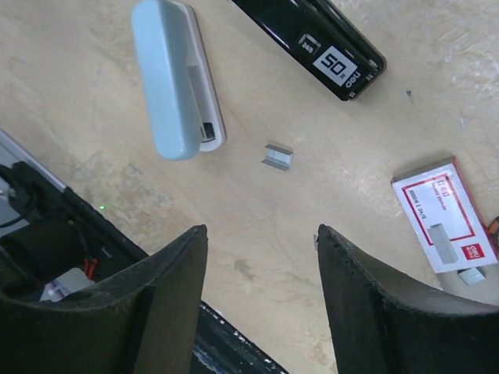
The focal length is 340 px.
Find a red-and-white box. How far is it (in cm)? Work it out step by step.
Pixel: (433, 192)
Endpoints: (422, 167), (465, 268)
Span in pixels = √((465 - 422)² + (268 - 167)²) = 110 px
Actual span ≈ 6.9 cm
Distance = focal length × actual span / span in pixels = 340 × 6.9 / 110 = 21.3 cm
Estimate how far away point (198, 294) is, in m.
0.13
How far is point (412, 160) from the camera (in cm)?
21.5
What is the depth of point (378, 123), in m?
0.21
